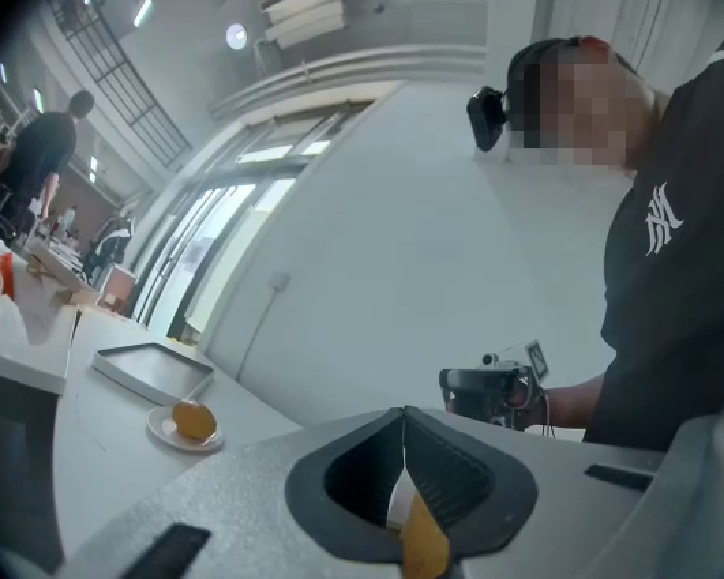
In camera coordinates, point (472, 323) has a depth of 73.2 cm.
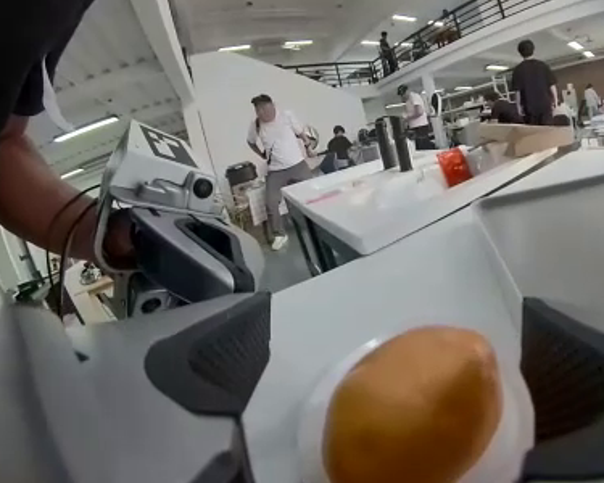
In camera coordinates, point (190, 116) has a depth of 382.7 cm.
